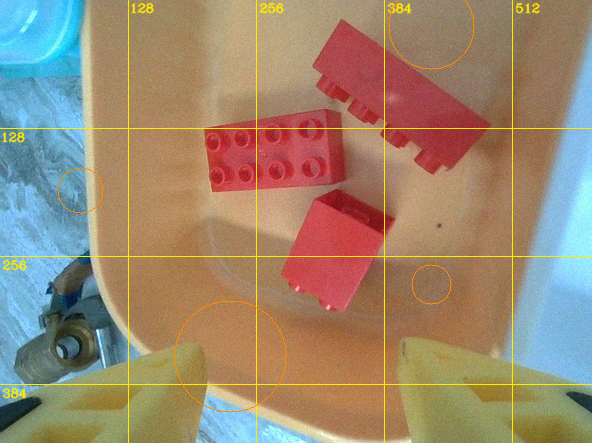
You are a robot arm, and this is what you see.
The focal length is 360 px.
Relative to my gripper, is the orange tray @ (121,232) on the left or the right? left
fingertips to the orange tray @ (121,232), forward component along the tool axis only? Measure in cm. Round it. 8
